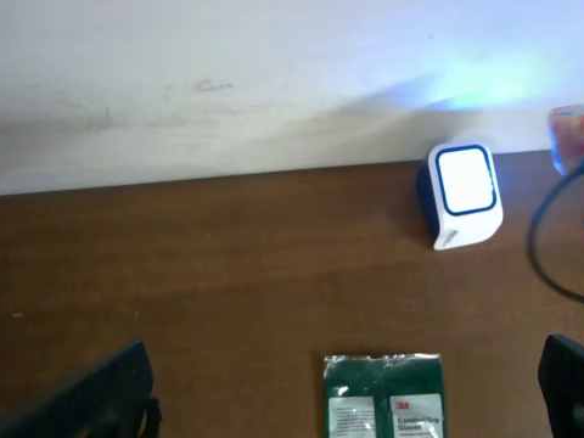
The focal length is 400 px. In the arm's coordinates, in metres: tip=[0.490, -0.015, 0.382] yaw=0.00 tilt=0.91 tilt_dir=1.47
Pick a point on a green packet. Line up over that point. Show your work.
Green packet: pixel (383, 389)
Going straight down, the gripper lands at: (305, 398)
Offset right in the image ≈ 0.090 m
Offset up in the image ≈ 0.009 m
Image right, in the arm's axes = (cos(yaw), sin(yaw)) = (cos(0.00), sin(0.00)) = (1.000, 0.000)
Image up, in the arm's axes = (-sin(yaw), cos(yaw)) = (0.000, 1.000)
Move = offset right × image right + offset up × image up = 0.090 × (1.000, 0.000) + 0.009 × (0.000, 1.000) = (0.090, 0.009) m
New position = tip + move = (0.490, -0.015) + (0.090, 0.009) = (0.580, -0.006) m
Distance to move = √(0.090² + 0.009²) = 0.090 m
Lined up already (within 0.02 m)? 0.090 ≥ 0.02, so no
